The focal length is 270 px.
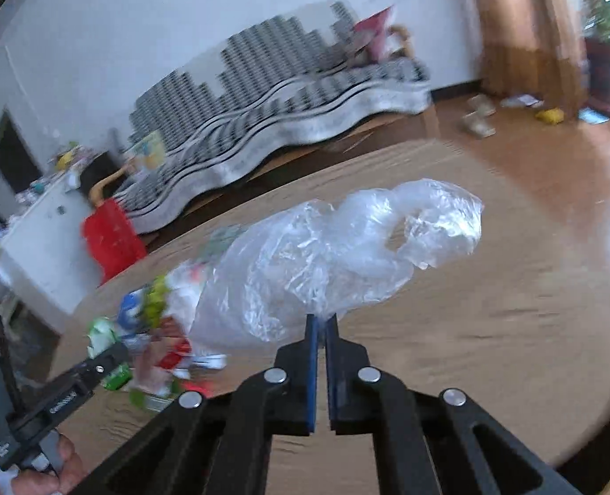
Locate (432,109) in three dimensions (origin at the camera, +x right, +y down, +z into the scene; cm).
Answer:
(56.0, -62.9, 100.7)

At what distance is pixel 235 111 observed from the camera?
4.353 feet

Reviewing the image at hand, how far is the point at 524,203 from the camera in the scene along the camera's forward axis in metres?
0.257

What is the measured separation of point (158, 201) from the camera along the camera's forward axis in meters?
1.072

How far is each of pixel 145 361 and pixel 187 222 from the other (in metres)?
1.076

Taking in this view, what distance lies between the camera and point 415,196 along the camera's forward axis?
129 mm

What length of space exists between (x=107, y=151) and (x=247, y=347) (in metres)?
2.141

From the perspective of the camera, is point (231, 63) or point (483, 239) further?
point (231, 63)

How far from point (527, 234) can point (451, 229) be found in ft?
0.695

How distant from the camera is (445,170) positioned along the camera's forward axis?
362 millimetres

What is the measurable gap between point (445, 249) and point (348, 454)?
0.587 feet

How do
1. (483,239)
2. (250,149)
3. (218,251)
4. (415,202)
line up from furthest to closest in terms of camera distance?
(250,149) → (218,251) → (483,239) → (415,202)

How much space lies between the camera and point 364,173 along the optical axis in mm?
440

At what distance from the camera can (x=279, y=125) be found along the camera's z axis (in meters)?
0.948

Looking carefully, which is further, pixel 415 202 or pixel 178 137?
pixel 178 137

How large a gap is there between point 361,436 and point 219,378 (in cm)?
17.2

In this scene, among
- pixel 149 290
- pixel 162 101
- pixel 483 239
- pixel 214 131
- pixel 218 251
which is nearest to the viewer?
pixel 483 239

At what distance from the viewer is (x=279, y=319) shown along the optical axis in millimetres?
121

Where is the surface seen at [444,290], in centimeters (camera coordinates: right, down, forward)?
(13.7, 4.2, 23.9)

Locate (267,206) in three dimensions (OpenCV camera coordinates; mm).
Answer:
(-69, -75, 489)

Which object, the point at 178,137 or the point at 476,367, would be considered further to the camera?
the point at 178,137

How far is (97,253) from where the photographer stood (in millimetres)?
1068

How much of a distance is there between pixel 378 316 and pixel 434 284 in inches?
2.60
